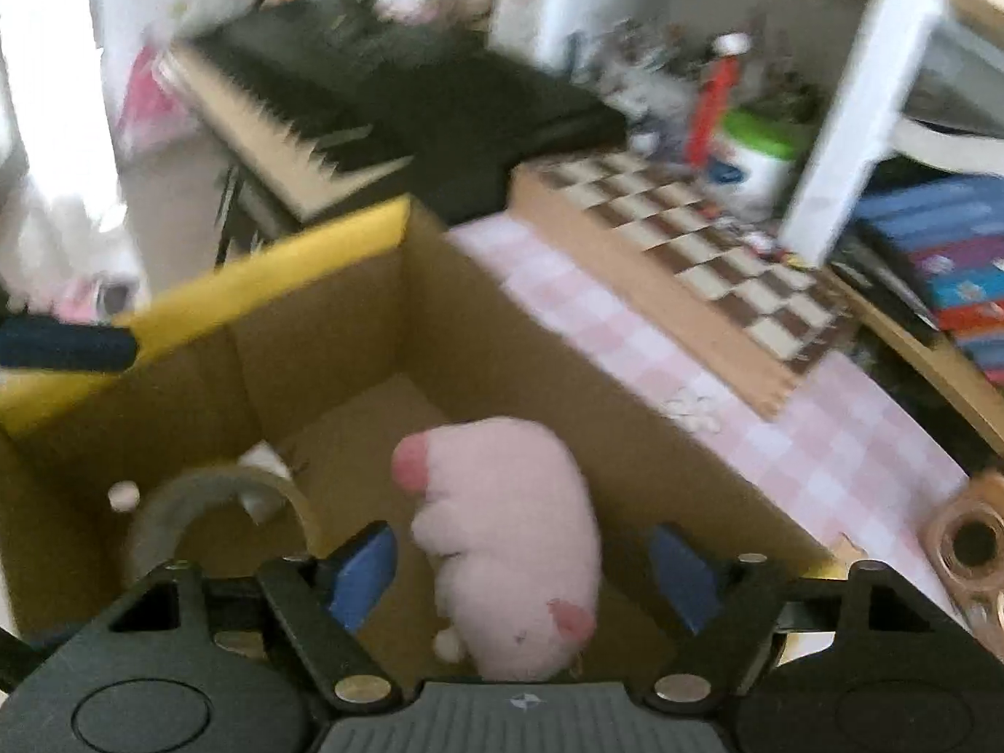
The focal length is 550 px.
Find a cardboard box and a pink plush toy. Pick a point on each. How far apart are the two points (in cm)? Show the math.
Cardboard box: at (362, 333), depth ≈ 27.3 cm
Pink plush toy: at (507, 521), depth ≈ 18.8 cm
Offset across the image ≈ 10.9 cm
Depth offset = 27.3 - 18.8 = 8.5 cm
Straight-line distance = √(offset across the image² + depth offset²) = √(10.9² + 8.5²) = 13.8 cm
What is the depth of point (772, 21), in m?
0.52
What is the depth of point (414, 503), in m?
0.27
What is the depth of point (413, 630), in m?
0.23
